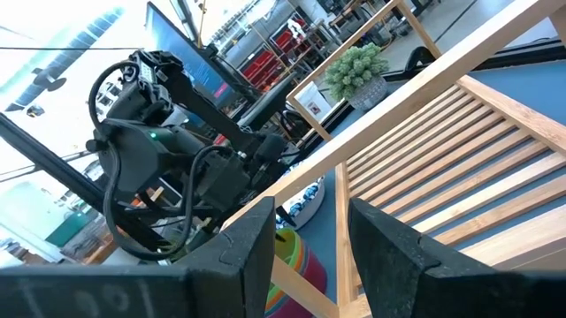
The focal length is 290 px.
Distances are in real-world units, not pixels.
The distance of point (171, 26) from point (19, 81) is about 3.651 meters.
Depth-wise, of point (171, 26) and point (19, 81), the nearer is point (171, 26).
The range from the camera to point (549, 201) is 0.230 meters.
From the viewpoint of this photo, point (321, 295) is 0.268 meters away.
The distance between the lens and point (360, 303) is 0.258 meters.
